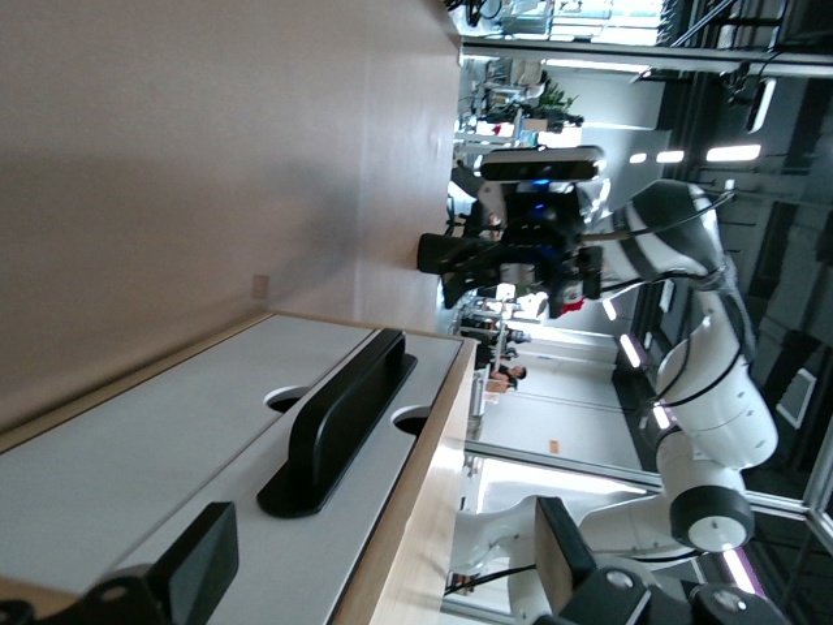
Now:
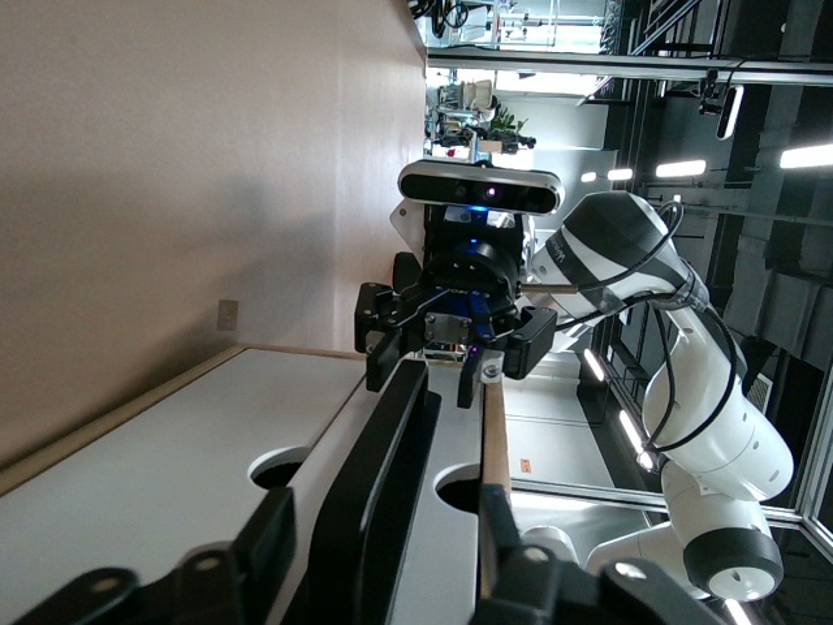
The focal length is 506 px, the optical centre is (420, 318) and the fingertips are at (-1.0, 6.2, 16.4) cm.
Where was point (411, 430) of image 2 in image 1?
[386, 379]
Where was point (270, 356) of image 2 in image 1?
[293, 321]
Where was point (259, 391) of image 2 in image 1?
[280, 347]
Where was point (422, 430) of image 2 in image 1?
[394, 380]
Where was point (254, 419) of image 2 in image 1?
[273, 368]
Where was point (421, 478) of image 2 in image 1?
[383, 411]
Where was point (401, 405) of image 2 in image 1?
[371, 358]
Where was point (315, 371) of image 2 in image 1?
[326, 335]
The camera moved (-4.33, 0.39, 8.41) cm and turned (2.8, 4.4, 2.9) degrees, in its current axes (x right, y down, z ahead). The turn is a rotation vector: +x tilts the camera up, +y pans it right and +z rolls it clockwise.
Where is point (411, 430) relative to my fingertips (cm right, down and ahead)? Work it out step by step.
Same point in image 1: (386, 379)
Lens distortion: small
Without the rotation = (386, 379) rotated by (-2.8, -4.4, -2.9) degrees = (350, 408)
Disparity in x = 350 - 411 = -61 px
Pixels from centre = 350 - 420 = -70 px
Depth = (focal length × move right - pixels from centre × move ahead) / disparity = (506 × (-4.33) - (-70) × 8.41) / (-61) = (-2190.98 - (-588.7)) / (-61) = -1602.28 / (-61) = 26.3 cm
Right of the camera = (x - centre x) × depth / focal length = (411 - 420) × 26.3 / 506 = -0.5 cm
Down from the camera = (y - centre y) × depth / focal length = (430 - 318) × 26.3 / 506 = 5.8 cm
Offset = (right, down, depth) - fingertips = (-0.5, 5.8, 26.3) - (-1.0, 6.2, 16.4) = (0.5, -0.4, 9.9) cm
Would closing now pinch that exact spot? no
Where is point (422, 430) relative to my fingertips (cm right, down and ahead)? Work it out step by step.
Same point in image 1: (394, 380)
Lens distortion: small
Without the rotation = (394, 380) rotated by (-2.8, -4.4, -2.9) degrees = (358, 408)
Disparity in x = 358 - 422 = -64 px
Pixels from centre = 358 - 420 = -62 px
Depth = (focal length × move right - pixels from centre × move ahead) / disparity = (506 × (-4.33) - (-62) × 8.41) / (-64) = (-2190.98 - (-521.42)) / (-64) = -1669.56 / (-64) = 26.1 cm
Right of the camera = (x - centre x) × depth / focal length = (422 - 420) × 26.1 / 506 = 0.1 cm
Down from the camera = (y - centre y) × depth / focal length = (430 - 318) × 26.1 / 506 = 5.8 cm
Offset = (right, down, depth) - fingertips = (0.1, 5.8, 26.1) - (-1.0, 6.2, 16.4) = (1.1, -0.4, 9.7) cm
Would closing now pinch that exact spot? no
